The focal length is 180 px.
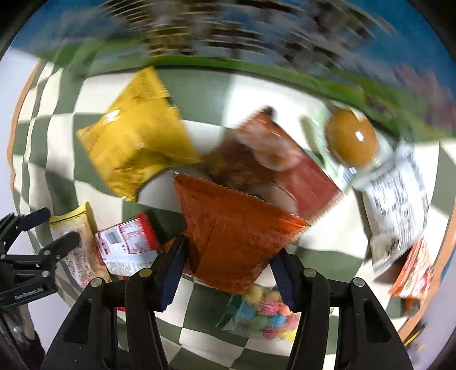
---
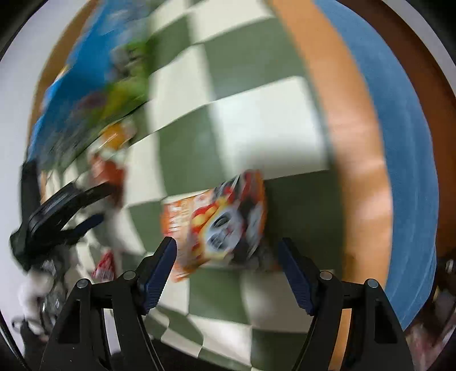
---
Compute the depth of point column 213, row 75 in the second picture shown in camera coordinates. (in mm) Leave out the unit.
133
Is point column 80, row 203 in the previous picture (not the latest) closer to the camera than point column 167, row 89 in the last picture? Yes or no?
No
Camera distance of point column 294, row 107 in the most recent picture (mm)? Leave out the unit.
113
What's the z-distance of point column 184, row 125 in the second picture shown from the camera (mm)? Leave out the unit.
156
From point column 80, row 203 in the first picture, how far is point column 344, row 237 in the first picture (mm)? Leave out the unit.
355
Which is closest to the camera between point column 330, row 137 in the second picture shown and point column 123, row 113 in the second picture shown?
point column 330, row 137 in the second picture shown
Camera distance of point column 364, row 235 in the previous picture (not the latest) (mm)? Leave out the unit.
154
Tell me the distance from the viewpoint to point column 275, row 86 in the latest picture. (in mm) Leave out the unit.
115
